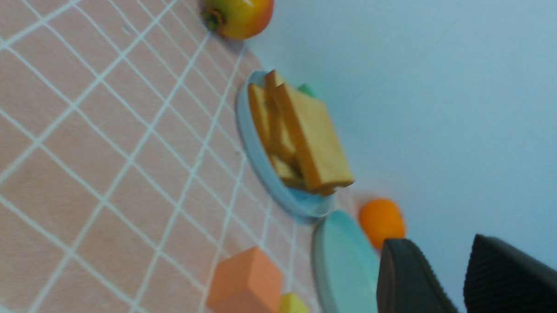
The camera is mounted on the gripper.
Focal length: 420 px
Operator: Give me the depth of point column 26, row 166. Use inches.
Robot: approximately 9.2 inches
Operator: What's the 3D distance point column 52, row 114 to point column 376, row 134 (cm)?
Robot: approximately 44.9 centimetres
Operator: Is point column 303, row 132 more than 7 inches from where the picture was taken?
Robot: yes
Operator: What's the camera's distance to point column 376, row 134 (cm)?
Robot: approximately 61.2 centimetres
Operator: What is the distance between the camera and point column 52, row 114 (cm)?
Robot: approximately 26.6 centimetres
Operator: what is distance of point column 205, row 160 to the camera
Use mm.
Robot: approximately 376 millimetres
